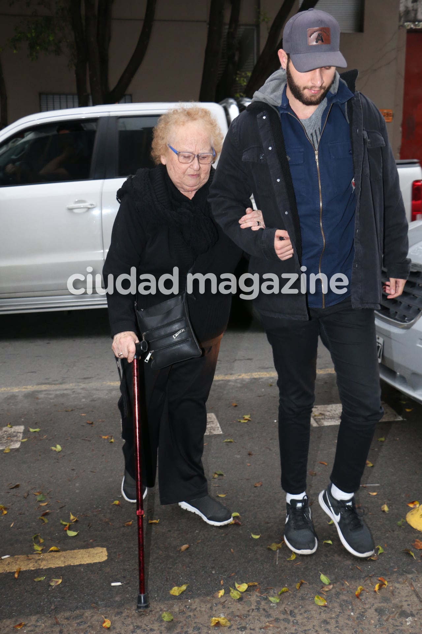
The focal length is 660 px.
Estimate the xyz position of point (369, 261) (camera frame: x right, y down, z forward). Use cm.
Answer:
(64, -23, 266)

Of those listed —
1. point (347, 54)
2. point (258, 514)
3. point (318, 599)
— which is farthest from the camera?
point (347, 54)

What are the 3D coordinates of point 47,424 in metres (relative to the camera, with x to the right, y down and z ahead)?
(-1.11, 0.73, 4.44)

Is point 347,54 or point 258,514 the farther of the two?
point 347,54

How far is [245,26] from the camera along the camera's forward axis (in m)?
14.9

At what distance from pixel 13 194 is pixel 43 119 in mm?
718

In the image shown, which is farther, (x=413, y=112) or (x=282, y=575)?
(x=413, y=112)

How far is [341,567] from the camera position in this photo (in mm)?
2811

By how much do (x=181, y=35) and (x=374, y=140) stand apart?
13099 millimetres

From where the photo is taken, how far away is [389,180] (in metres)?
2.72

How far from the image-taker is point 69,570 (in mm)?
2844

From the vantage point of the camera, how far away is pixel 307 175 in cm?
262

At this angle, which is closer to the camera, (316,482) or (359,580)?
(359,580)

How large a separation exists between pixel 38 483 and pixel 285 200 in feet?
7.04

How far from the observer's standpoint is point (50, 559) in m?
2.93

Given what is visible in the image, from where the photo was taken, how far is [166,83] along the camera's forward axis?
14492 millimetres

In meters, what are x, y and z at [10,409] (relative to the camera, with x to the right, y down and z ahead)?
(-1.44, 0.66, 4.70)

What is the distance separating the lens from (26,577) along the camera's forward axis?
2803mm

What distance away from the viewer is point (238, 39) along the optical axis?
1367 centimetres

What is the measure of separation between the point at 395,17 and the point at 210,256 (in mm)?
14842

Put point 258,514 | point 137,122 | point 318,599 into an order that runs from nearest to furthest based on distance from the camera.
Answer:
point 318,599 → point 258,514 → point 137,122

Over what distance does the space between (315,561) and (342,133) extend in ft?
5.96

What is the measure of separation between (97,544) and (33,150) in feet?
12.7
